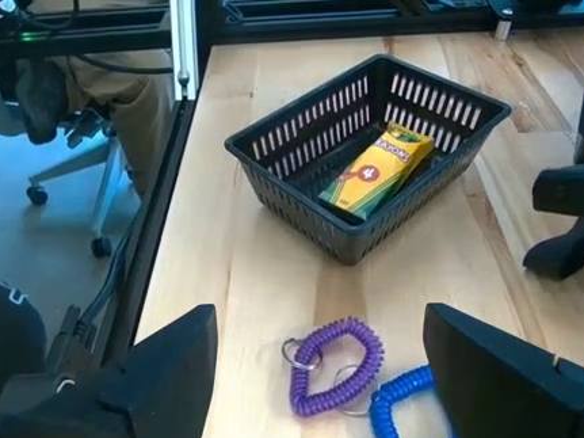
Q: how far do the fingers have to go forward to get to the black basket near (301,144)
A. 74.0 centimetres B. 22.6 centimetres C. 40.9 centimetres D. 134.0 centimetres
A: B. 22.6 centimetres
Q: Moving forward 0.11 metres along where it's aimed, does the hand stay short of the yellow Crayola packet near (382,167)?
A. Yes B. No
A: A. Yes
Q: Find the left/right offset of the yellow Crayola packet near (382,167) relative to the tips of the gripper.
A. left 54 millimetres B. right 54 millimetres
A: B. right 54 millimetres
